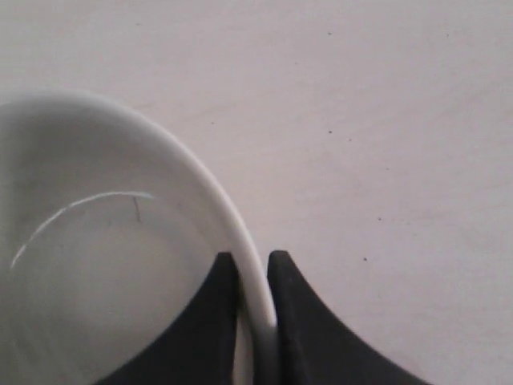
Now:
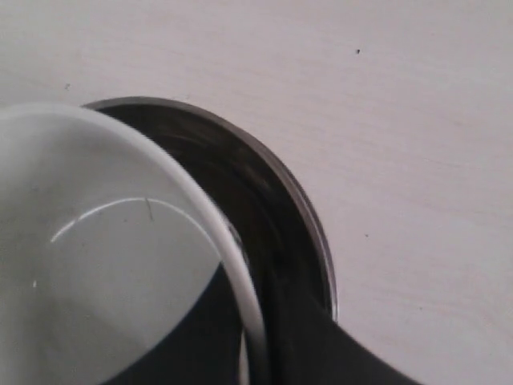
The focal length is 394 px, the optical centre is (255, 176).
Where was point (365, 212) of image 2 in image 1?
out of view
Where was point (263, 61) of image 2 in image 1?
out of view
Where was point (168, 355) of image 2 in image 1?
on the gripper
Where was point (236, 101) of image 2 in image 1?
out of view
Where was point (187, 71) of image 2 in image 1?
out of view
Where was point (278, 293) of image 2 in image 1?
on the gripper
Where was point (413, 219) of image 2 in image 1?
out of view
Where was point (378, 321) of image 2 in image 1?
out of view
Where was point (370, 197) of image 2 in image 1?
out of view
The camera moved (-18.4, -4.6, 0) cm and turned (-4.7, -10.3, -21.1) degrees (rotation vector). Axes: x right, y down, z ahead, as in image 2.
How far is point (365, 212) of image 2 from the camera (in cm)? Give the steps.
Match in image 1: out of view, so can't triangulate
Depth ≈ 19.4 cm
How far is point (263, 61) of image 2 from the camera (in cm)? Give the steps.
Match in image 1: out of view, so can't triangulate
Depth ≈ 21.7 cm
